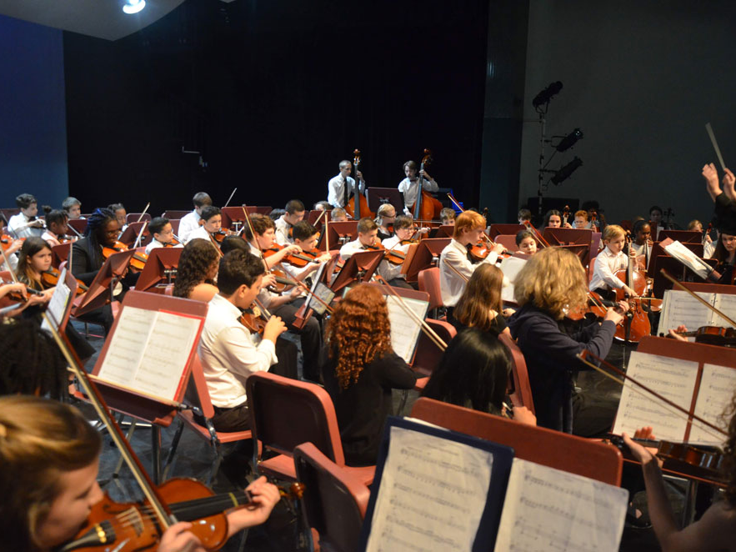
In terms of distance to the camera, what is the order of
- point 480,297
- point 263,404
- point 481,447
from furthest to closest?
1. point 480,297
2. point 263,404
3. point 481,447

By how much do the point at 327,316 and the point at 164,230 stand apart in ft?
7.22

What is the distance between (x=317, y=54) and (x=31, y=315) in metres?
9.32

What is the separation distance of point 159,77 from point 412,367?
31.1ft

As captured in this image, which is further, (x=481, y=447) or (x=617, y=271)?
(x=617, y=271)

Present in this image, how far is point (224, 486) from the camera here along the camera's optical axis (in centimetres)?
292

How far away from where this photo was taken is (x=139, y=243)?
6.63m

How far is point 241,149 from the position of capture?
12106mm

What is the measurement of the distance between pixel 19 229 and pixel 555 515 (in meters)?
6.83

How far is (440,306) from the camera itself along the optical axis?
185 inches

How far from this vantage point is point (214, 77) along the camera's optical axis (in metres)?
11.7

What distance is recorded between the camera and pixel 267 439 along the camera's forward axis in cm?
236

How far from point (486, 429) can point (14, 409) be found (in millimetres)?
956

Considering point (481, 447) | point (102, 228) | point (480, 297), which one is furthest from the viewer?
point (102, 228)

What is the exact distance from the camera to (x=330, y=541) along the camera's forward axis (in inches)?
73.9

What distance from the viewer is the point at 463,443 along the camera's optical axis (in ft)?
4.50

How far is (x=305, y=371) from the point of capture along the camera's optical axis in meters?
4.13

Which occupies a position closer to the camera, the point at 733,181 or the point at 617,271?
the point at 733,181

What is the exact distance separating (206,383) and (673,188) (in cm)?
1188

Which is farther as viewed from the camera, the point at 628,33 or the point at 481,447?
the point at 628,33

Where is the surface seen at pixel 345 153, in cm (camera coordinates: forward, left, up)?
(1197, 42, 231)

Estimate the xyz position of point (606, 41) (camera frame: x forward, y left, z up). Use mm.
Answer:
(12275, -4625, 4551)

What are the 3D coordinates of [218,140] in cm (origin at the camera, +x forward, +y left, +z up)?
(1197, 278, 253)
